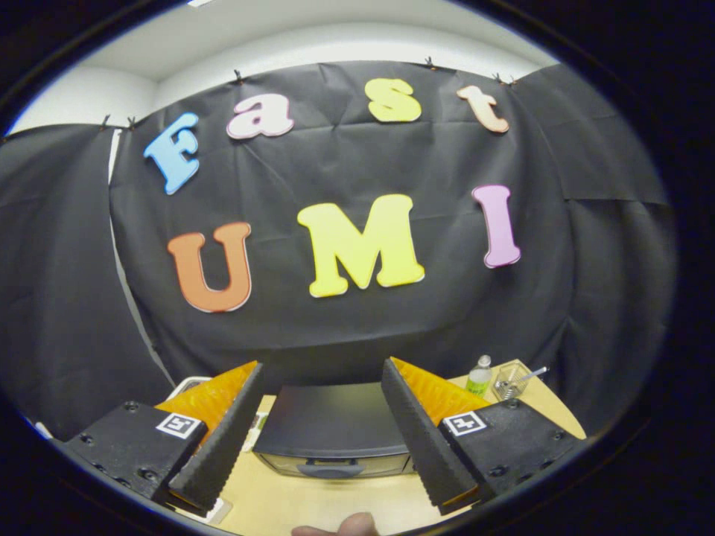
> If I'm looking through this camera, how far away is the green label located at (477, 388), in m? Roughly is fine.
I'd say 0.44 m.
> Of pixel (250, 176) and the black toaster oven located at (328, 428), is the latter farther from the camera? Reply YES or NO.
NO
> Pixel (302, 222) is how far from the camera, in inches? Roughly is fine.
Roughly 26 in.
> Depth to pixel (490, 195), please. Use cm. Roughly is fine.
I'd say 68 cm.
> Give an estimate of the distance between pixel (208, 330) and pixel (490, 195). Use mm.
My estimate is 1069 mm.
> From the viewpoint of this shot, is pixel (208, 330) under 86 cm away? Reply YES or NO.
YES
